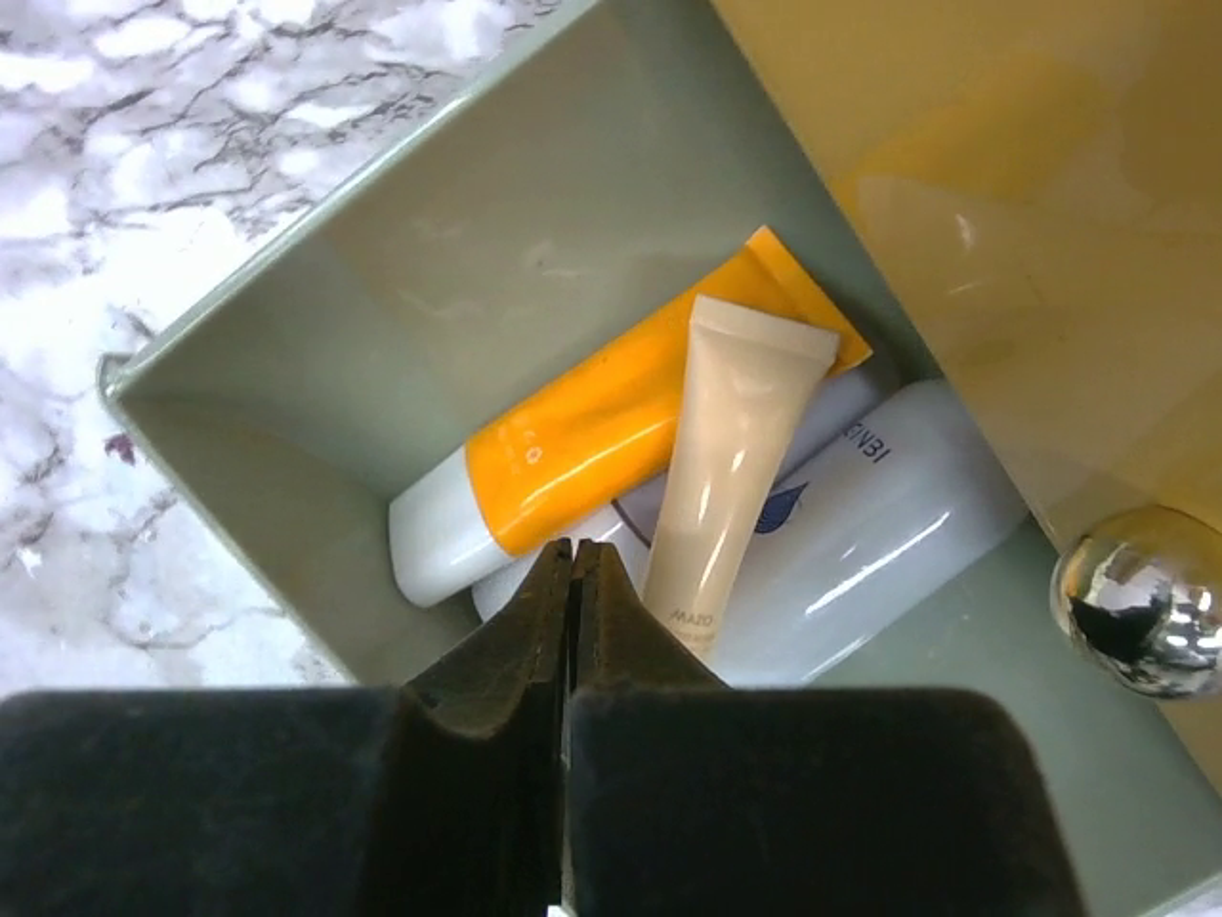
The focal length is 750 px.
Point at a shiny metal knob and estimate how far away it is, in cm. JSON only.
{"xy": [1140, 595], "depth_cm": 8.6}
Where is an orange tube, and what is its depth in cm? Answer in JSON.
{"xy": [611, 428], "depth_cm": 16.6}
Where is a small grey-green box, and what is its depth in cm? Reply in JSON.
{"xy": [380, 268], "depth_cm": 14.0}
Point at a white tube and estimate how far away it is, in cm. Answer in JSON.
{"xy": [888, 528], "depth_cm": 16.9}
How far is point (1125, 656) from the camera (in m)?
0.09
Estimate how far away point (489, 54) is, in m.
0.20
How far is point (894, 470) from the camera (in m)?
0.17
